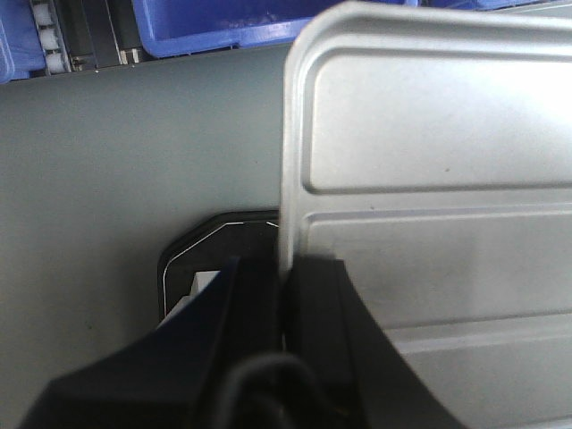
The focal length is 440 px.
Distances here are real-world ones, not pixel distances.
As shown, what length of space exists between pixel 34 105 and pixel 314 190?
3.599 feet

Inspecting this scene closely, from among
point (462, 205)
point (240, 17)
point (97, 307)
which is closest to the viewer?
point (462, 205)

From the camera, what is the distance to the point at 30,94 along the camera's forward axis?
40.95 inches

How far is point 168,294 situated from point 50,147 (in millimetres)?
438

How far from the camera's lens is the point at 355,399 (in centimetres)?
7.0

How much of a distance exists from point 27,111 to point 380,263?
1.115 meters

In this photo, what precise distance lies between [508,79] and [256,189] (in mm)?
857

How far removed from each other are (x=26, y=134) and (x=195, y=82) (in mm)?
452

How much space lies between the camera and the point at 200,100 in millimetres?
922

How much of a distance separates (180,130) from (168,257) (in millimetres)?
266

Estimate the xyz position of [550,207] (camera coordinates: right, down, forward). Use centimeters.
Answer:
(9.9, 0.4, 16.0)

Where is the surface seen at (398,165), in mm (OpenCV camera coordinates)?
(40, -10, 145)

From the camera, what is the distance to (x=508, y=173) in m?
0.152

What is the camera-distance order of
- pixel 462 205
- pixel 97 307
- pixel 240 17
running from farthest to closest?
pixel 97 307 → pixel 240 17 → pixel 462 205

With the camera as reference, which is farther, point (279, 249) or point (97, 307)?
point (97, 307)

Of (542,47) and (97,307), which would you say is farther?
(97,307)

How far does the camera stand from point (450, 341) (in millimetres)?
172

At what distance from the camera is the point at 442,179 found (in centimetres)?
14.9

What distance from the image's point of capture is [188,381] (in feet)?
0.215

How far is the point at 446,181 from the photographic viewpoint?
14.9 cm

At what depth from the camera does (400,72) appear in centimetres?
13.5

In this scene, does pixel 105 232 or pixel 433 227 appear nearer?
pixel 433 227

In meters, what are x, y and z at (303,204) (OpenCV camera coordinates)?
(0.009, 0.003, 0.140)
